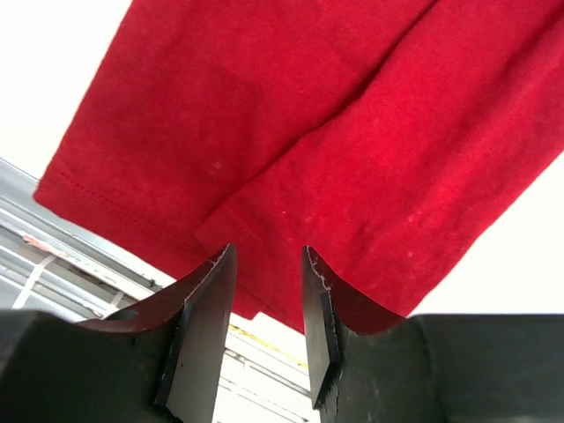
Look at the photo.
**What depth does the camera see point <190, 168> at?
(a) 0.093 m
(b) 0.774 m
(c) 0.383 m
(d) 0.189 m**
d

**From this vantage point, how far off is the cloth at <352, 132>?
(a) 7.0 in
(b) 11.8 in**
a

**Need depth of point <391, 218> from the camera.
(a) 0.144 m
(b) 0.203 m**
b

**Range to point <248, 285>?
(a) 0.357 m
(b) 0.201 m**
b

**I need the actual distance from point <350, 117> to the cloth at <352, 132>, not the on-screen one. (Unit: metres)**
0.009 m

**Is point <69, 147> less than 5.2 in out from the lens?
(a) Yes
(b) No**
b

